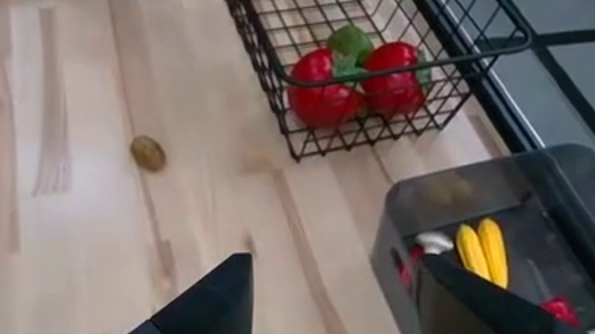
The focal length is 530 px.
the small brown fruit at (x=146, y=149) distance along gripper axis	33.3 cm
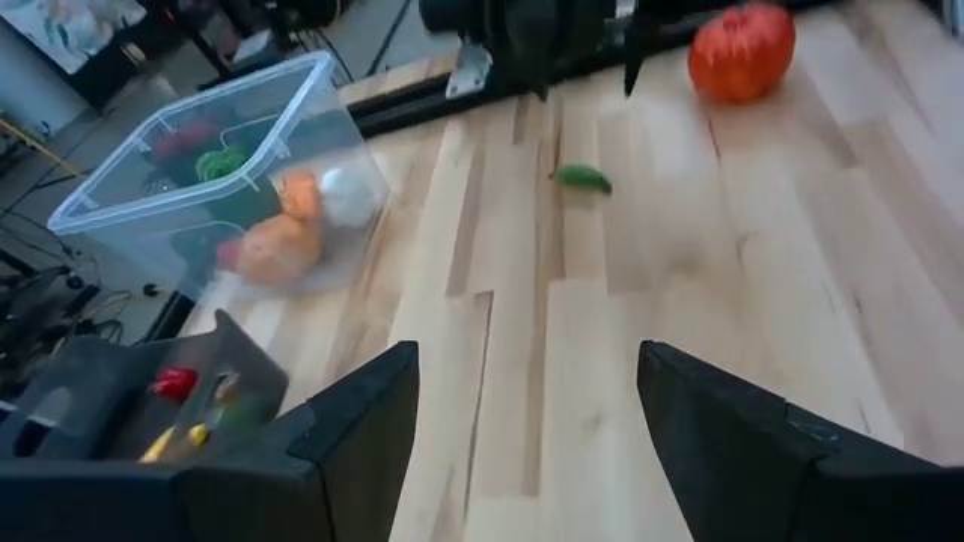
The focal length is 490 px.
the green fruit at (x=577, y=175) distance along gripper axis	32.7 cm
